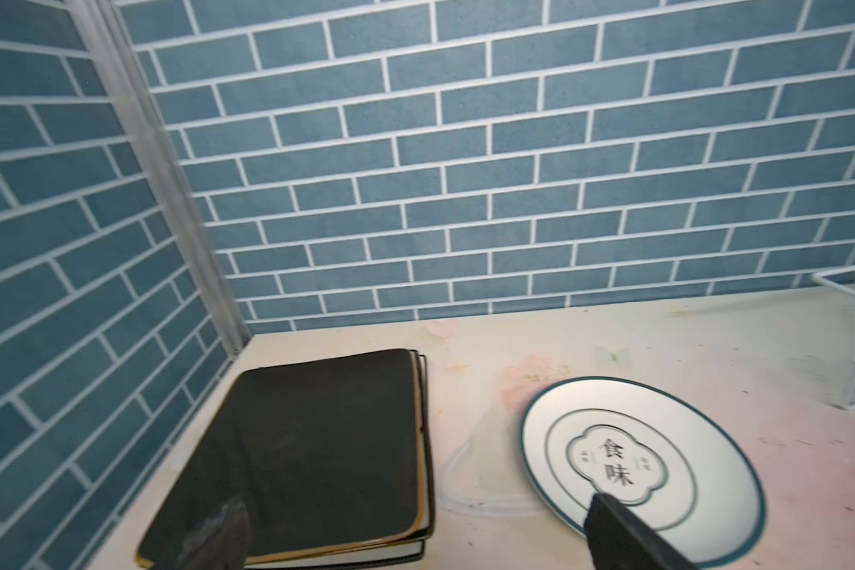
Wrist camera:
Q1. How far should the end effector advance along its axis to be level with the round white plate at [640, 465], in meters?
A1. 0.157

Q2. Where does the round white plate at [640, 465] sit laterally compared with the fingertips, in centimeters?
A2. right: 20.6

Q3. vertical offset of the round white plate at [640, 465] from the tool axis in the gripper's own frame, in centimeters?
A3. down: 16.9

